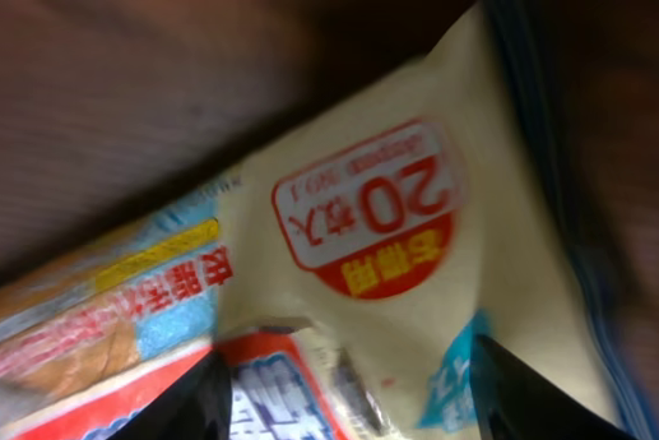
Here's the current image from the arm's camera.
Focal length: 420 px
Fingertips: closer than 6.7 cm to the snack bag at (361, 249)? yes
